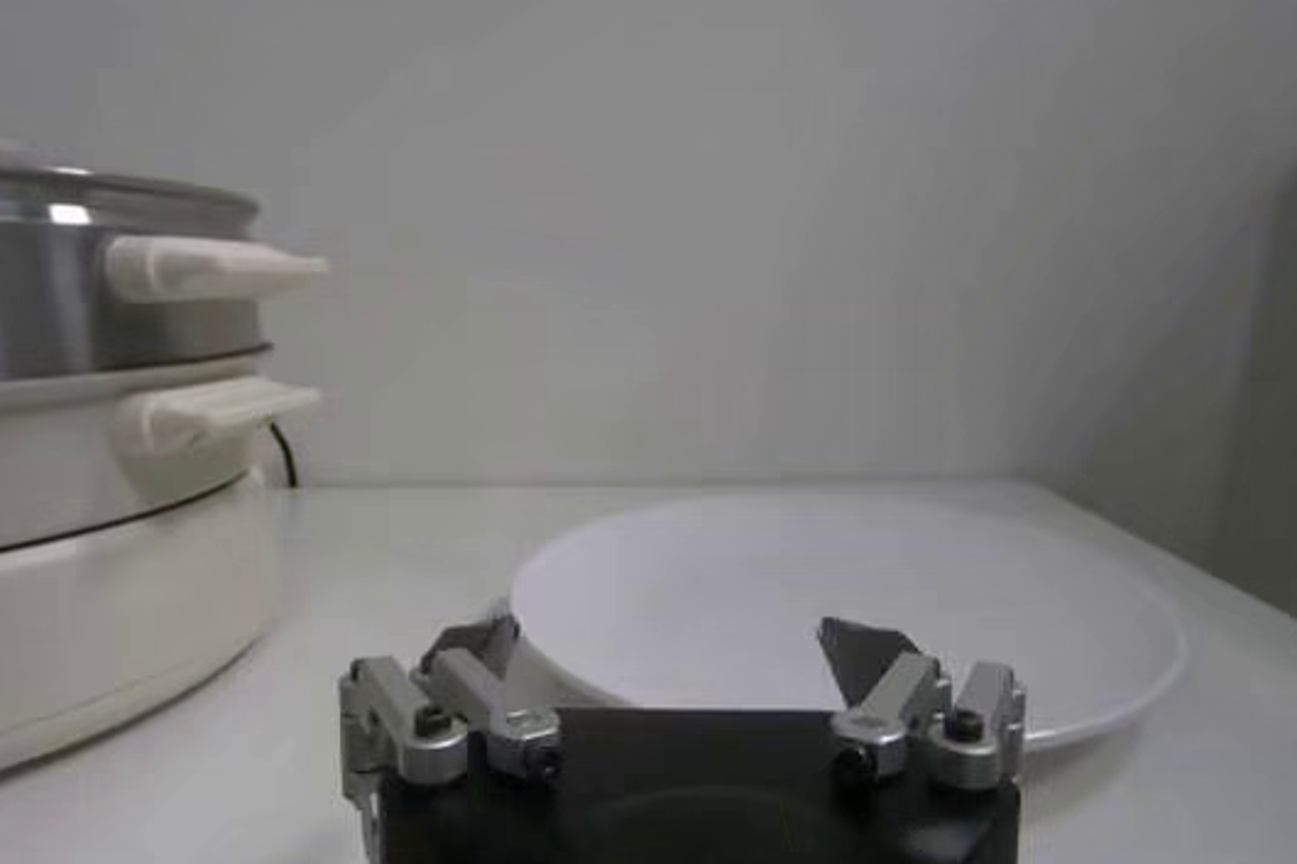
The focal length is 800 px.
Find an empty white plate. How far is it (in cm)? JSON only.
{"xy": [869, 591], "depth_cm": 46.0}
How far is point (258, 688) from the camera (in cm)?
36.8
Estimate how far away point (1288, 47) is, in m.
0.647
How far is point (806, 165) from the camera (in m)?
0.665
